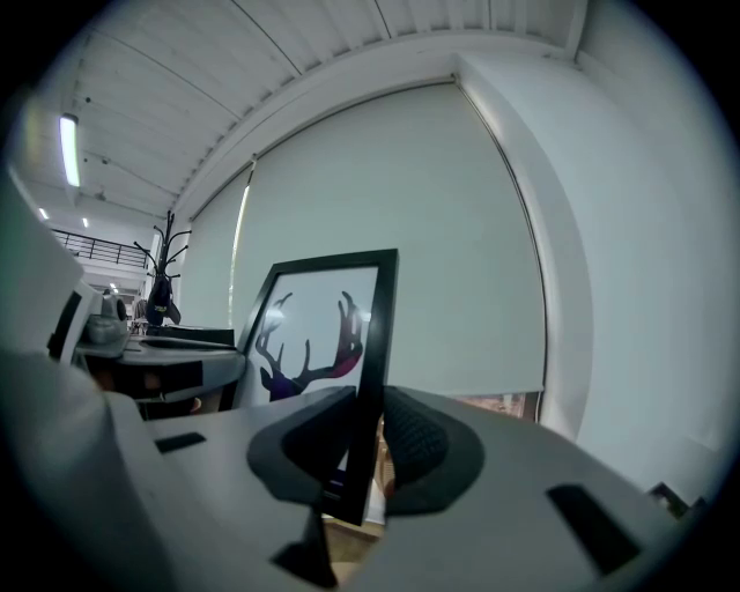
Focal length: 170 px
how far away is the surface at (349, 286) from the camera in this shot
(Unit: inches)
5.6 in

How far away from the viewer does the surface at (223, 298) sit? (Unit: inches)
40.4 in

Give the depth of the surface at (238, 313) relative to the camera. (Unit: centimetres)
94.1 cm

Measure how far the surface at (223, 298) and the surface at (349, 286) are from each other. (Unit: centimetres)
136.9 cm

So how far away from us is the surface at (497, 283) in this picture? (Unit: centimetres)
52.0 cm

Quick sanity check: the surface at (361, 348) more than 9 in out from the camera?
No

